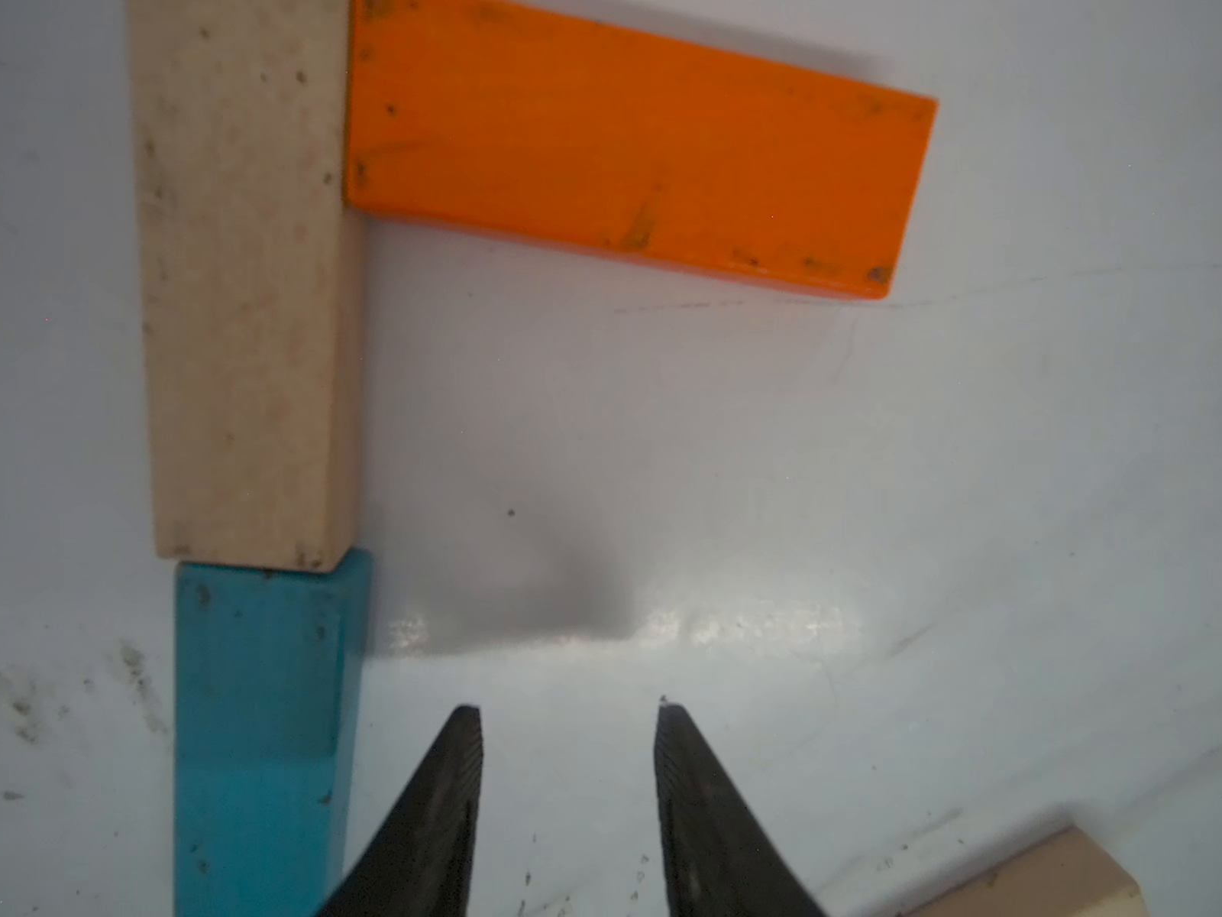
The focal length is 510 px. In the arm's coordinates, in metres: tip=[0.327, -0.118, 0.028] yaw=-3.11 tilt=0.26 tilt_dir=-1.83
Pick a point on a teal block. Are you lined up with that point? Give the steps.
Teal block: pixel (263, 740)
Spot straight below the gripper: (564, 673)
Gap right in the picture ≈ -0.057 m
Gap up in the picture ≈ 0.000 m
Picture right, in the arm's axes = (cos(yaw), sin(yaw)) = (cos(-3.11), sin(-3.11)) = (-1.000, -0.032)
Picture up, in the arm's axes = (-sin(yaw), cos(yaw)) = (0.032, -1.000)
Move = gap right × picture right + gap up × picture up = -0.057 × (-1.000, -0.032) + 0.000 × (0.032, -1.000) = (0.057, 0.002) m
Target = tip + move = (0.327, -0.118) + (0.057, 0.002) = (0.384, -0.116) m
Length of the move = √(0.057² + 0.002²) = 0.057 m
Lined up (within 0.02 m)? 0.057 ≥ 0.02, so no
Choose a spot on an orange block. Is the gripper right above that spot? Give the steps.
Orange block: pixel (638, 151)
Spot straight below the gripper: (564, 673)
Gap right in the picture ≈ 0.012 m
Gap up in the picture ≈ 0.095 m
Picture right, in the arm's axes = (cos(yaw), sin(yaw)) = (cos(-3.11), sin(-3.11)) = (-1.000, -0.032)
Picture up, in the arm's axes = (-sin(yaw), cos(yaw)) = (0.032, -1.000)
Move = gap right × picture right + gap up × picture up = 0.012 × (-1.000, -0.032) + 0.095 × (0.032, -1.000) = (-0.009, -0.095) m
Target = tip + move = (0.327, -0.118) + (-0.009, -0.095) = (0.318, -0.213) m
Length of the move = √((-0.009)² + (-0.095)²) = 0.095 m
Lined up (within 0.02 m)? 0.095 ≥ 0.02, so no
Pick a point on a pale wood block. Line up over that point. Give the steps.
Pale wood block: pixel (249, 277)
Spot straight below the gripper: (564, 673)
Gap right in the picture ≈ -0.049 m
Gap up in the picture ≈ 0.077 m
Picture right, in the arm's axes = (cos(yaw), sin(yaw)) = (cos(-3.11), sin(-3.11)) = (-1.000, -0.032)
Picture up, in the arm's axes = (-sin(yaw), cos(yaw)) = (0.032, -1.000)
Move = gap right × picture right + gap up × picture up = -0.049 × (-1.000, -0.032) + 0.077 × (0.032, -1.000) = (0.051, -0.075) m
Target = tip + move = (0.327, -0.118) + (0.051, -0.075) = (0.378, -0.193) m
Length of the move = √(0.051² + (-0.075)²) = 0.091 m
Lined up to begin with (within 0.02 m)? 0.091 ≥ 0.02, so no
